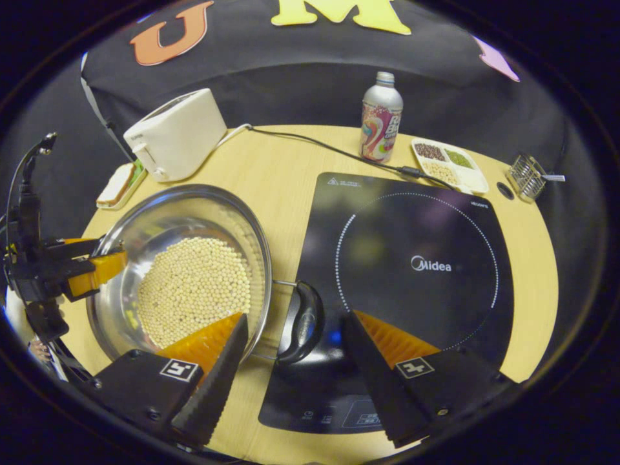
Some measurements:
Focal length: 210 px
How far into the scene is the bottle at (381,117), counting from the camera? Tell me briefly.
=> The camera is 273 millimetres from the bottle at (381,117).
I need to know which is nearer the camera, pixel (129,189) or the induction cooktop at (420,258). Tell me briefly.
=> The induction cooktop at (420,258) is closest.
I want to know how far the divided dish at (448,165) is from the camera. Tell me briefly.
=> Roughly 338 millimetres from the viewpoint.
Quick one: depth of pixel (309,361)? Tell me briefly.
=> The camera is 152 millimetres from pixel (309,361).
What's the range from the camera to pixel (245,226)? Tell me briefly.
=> That's 204 millimetres.
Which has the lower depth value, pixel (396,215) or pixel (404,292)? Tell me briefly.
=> Looks like pixel (404,292).
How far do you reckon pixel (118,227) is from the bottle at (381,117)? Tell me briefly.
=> About 428 millimetres, straight-line.
